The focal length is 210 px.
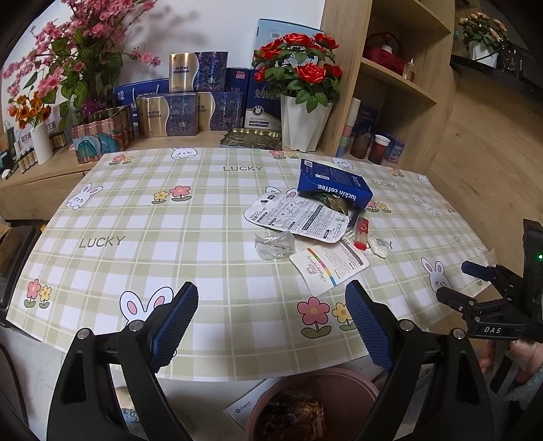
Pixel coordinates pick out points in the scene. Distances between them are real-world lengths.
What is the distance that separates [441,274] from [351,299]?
37.0 cm

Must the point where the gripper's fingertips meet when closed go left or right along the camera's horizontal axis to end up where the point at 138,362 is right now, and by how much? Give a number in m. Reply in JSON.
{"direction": "left", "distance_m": 0.044}

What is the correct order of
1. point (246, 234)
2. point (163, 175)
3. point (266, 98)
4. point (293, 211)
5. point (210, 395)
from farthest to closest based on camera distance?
point (266, 98)
point (210, 395)
point (163, 175)
point (293, 211)
point (246, 234)

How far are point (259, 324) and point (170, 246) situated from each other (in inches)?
6.54

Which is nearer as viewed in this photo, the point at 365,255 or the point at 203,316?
the point at 203,316

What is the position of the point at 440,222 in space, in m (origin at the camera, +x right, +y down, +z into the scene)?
(0.503, -0.011, 0.464)

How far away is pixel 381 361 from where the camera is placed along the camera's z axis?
6.1 cm

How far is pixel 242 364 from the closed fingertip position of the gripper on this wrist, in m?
0.121

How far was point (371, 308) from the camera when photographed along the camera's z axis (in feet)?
0.269

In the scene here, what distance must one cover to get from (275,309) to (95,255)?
0.914 ft

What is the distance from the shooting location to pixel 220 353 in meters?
0.184

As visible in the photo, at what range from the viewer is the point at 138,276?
0.230 m

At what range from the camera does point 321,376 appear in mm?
321

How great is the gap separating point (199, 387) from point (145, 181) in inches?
23.99

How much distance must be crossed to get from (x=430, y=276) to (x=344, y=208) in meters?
0.221

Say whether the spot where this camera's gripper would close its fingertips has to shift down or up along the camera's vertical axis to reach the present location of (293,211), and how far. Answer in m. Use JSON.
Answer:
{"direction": "up", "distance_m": 0.058}

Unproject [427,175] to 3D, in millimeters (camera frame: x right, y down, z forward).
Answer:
(742, -236, 761)

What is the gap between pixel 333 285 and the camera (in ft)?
0.863

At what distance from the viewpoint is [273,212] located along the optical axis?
35.9 centimetres

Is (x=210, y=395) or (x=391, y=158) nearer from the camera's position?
(x=210, y=395)

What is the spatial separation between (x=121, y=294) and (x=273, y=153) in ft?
1.664

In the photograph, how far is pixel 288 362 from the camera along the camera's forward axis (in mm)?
186

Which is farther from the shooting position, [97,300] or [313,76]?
[313,76]

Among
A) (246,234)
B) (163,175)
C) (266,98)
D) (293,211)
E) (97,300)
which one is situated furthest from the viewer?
(266,98)

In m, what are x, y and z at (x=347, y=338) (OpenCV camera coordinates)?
(0.092, 0.135, 0.213)

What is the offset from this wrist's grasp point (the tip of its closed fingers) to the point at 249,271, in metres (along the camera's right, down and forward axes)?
(-0.026, 0.026, 0.139)

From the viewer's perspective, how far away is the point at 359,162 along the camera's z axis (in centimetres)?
64.1
